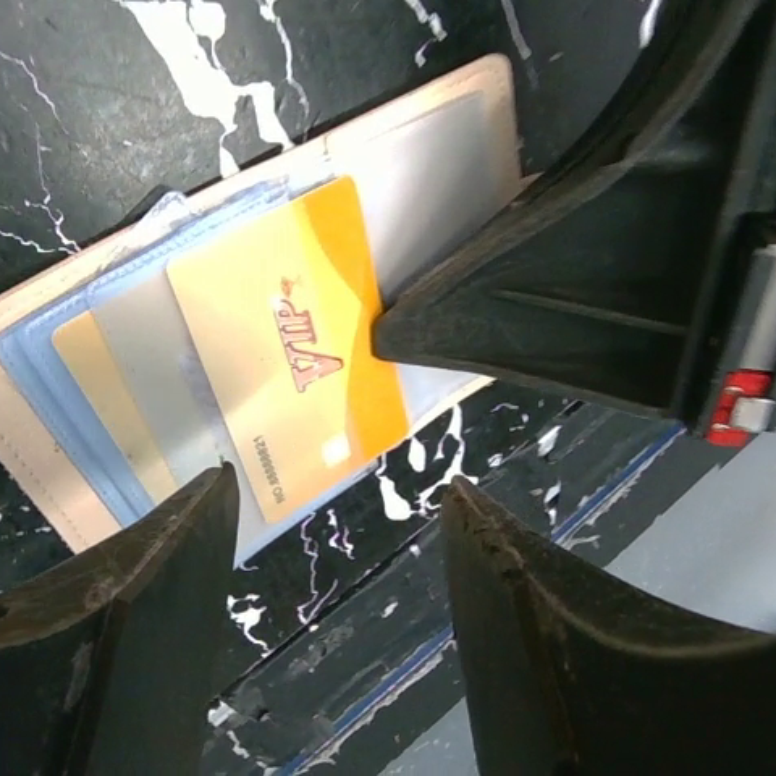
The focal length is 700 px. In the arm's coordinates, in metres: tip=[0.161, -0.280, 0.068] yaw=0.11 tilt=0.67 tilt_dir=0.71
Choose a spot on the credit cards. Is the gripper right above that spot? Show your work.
Credit cards: pixel (295, 364)
Where the gripper would land: (241, 392)
Error right in the picture ≈ 0.016 m
Error up in the picture ≈ 0.004 m
Picture right, in the arm's axes = (cos(yaw), sin(yaw)) = (cos(0.11), sin(0.11)) = (0.994, 0.110)
Picture up, in the arm's axes = (-sin(yaw), cos(yaw)) = (-0.110, 0.994)
Move = error right * picture right + error up * picture up = 0.016 * (0.994, 0.110) + 0.004 * (-0.110, 0.994) = (0.015, 0.006) m
Goal = tip + move = (0.161, -0.280) + (0.015, 0.006) = (0.176, -0.274) m
Distance to move = sqrt(0.015^2 + 0.006^2) = 0.016 m
Lined up (within 0.02 m)? 0.016 < 0.02, so yes
